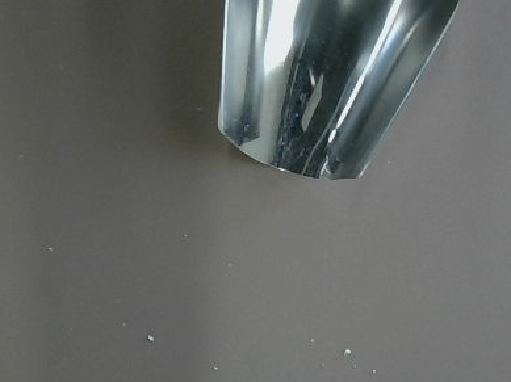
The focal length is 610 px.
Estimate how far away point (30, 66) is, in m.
0.294
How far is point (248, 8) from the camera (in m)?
0.258
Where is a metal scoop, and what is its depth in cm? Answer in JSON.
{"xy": [342, 33], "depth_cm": 26.9}
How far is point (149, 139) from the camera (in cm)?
30.0
